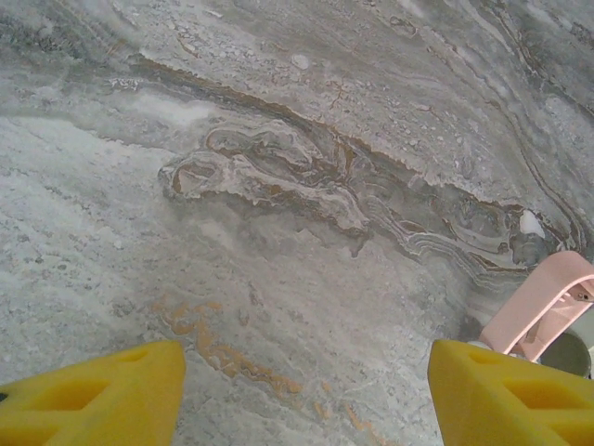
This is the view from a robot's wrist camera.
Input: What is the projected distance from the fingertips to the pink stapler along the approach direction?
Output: roughly 4.9cm
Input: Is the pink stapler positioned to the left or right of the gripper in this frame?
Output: right
